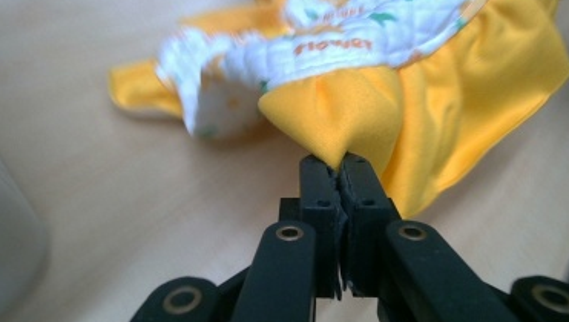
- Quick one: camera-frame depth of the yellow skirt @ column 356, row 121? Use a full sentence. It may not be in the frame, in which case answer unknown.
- From where the picture was taken, the yellow skirt @ column 356, row 121 is about 4.4 inches away.
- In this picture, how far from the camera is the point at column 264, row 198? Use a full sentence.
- In camera coordinates, the point at column 264, row 198 has a depth of 8.1 inches.
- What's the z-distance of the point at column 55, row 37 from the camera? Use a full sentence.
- The range from the camera to the point at column 55, row 37 is 10.6 inches.
